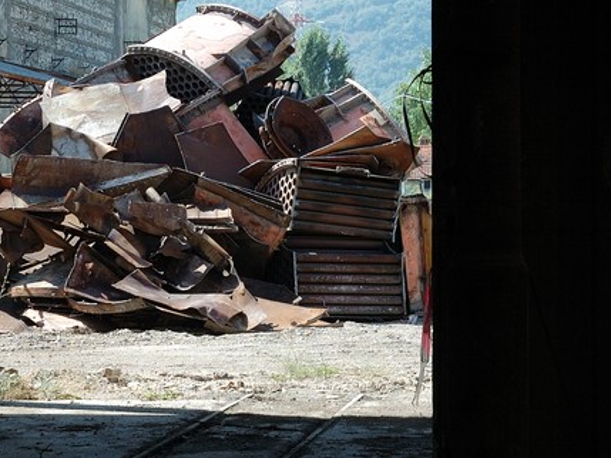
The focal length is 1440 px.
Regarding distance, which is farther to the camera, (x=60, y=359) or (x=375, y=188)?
(x=375, y=188)

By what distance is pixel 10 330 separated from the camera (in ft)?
51.6

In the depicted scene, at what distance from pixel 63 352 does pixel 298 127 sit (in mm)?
6002

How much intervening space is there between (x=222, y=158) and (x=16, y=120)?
314cm

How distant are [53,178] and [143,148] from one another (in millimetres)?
1579

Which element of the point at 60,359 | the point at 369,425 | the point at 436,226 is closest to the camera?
the point at 436,226

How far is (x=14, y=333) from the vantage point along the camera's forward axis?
15692 mm

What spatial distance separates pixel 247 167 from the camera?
733 inches

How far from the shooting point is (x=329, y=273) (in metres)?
18.0

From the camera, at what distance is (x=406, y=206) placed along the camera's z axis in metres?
17.9

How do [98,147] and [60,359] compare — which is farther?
[98,147]

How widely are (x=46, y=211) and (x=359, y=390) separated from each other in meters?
5.45

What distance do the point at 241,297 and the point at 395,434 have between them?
669 cm

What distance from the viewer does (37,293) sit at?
53.4 ft

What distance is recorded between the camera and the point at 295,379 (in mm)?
13278

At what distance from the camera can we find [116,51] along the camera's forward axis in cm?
4153

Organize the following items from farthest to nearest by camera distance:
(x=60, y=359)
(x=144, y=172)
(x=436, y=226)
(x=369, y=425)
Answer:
1. (x=144, y=172)
2. (x=60, y=359)
3. (x=369, y=425)
4. (x=436, y=226)

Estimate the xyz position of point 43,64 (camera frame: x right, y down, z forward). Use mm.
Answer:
(-6943, -4359, 38148)

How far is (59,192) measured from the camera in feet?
56.9

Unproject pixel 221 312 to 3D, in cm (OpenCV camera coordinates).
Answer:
(-95, 94, 1643)

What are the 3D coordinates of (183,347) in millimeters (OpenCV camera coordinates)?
(-1290, 1250, 15305)

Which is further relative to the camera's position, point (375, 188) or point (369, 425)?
point (375, 188)

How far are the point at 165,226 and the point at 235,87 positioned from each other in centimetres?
456
